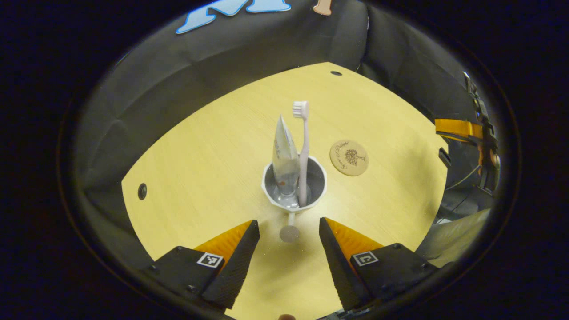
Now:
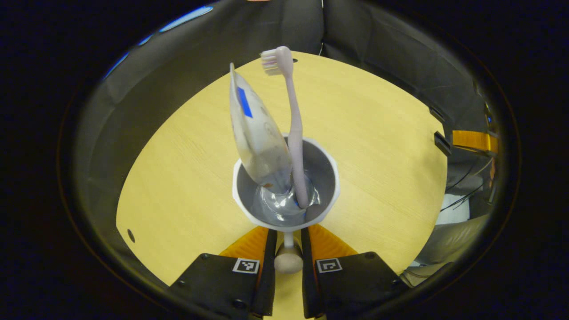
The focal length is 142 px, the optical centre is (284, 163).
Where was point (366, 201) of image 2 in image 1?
[387, 173]
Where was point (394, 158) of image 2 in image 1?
[404, 154]
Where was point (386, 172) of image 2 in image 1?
[399, 160]
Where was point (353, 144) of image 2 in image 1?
[380, 138]
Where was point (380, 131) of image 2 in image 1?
[397, 135]
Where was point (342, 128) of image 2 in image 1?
[374, 127]
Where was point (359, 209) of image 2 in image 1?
[383, 176]
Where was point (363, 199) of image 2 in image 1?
[385, 171]
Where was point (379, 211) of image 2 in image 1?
[395, 183]
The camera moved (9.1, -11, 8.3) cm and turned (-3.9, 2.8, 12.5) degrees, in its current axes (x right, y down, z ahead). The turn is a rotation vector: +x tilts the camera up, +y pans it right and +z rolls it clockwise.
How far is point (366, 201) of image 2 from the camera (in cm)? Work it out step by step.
In image 1: (387, 173)
Lens distortion: too large to triangulate
Estimated depth ≈ 19.0 cm
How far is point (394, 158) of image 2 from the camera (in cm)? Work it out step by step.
In image 1: (404, 154)
Lens distortion: too large to triangulate
Estimated depth ≈ 21.8 cm
